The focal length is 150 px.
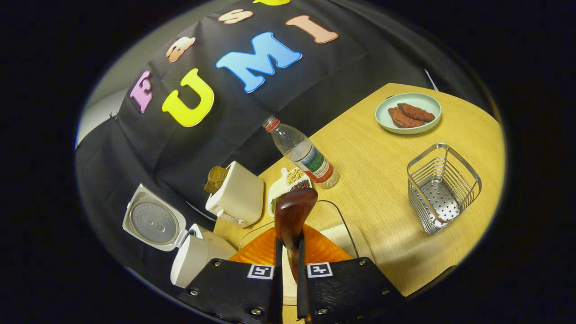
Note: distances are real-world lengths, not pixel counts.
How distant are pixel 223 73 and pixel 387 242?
0.909 m

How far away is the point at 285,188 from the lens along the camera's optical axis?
1.494 ft

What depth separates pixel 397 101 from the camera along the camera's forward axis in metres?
0.322

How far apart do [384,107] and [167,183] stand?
127.0cm

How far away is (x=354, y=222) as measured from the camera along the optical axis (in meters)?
0.233

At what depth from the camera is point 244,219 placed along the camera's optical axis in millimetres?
423

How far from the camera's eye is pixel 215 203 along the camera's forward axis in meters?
0.378

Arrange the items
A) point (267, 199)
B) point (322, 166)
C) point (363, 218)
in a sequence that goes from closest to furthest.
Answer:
point (363, 218) → point (322, 166) → point (267, 199)

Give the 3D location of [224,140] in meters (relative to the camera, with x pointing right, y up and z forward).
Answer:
(-0.344, 0.147, 0.714)

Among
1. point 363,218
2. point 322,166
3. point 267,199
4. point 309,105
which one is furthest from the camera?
point 309,105

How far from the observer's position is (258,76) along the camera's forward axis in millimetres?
568

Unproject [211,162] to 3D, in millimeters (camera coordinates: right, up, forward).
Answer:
(-455, 11, 762)

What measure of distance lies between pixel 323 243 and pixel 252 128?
2.282 ft

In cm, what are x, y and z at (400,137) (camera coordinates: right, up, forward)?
(27.6, 7.6, 27.6)

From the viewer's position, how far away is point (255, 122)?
684 millimetres

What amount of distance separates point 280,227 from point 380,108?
469mm

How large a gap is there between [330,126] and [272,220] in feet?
1.532

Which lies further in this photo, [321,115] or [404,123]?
[321,115]

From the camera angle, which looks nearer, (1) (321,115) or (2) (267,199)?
(2) (267,199)

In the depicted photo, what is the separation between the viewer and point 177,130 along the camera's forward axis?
62.9 centimetres

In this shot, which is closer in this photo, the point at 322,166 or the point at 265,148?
the point at 322,166

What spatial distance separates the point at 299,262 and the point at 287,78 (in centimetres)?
73.6

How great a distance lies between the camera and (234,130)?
2.284 ft
